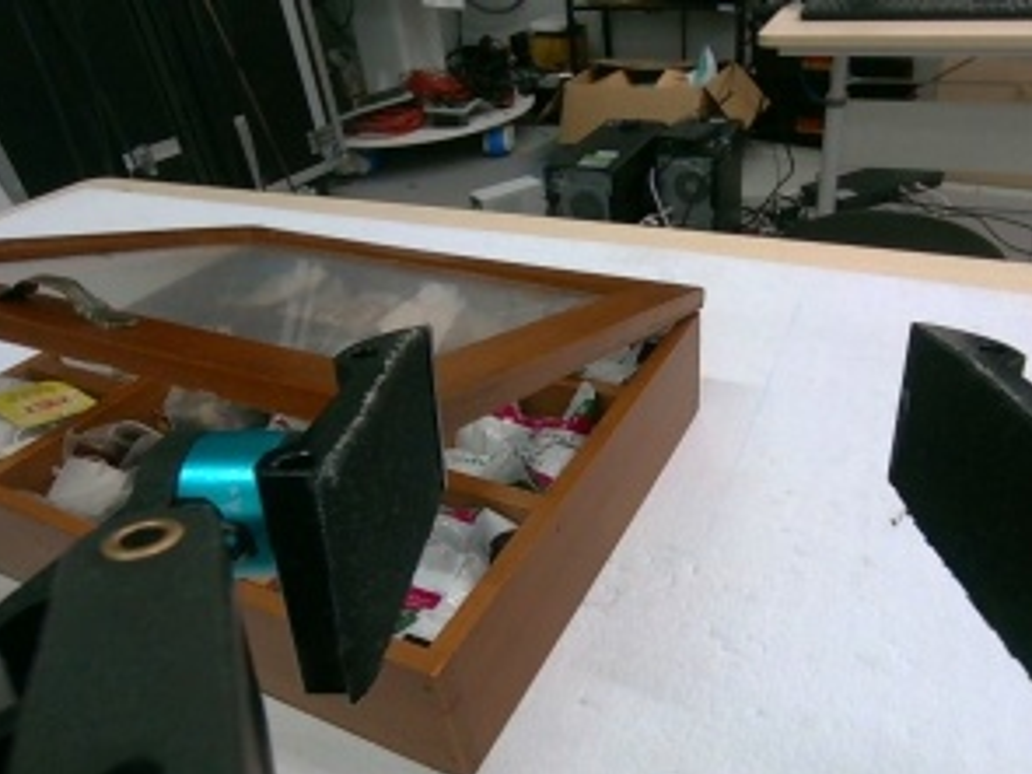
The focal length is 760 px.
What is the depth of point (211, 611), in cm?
6.1
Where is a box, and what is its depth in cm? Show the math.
Location: (617, 92)
Edge pixels: (565, 104), (757, 89)
Size in the image = √((757 − 565)² + (104 − 89)²) = 193 px
Physical size ≈ 65.0 cm
Distance from the camera = focal length × physical size / size in the image = 760 × 65.0 / 193 = 256.0 cm
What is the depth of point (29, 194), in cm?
182.4
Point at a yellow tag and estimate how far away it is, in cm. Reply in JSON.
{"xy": [33, 404], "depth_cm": 29.2}
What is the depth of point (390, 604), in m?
0.091
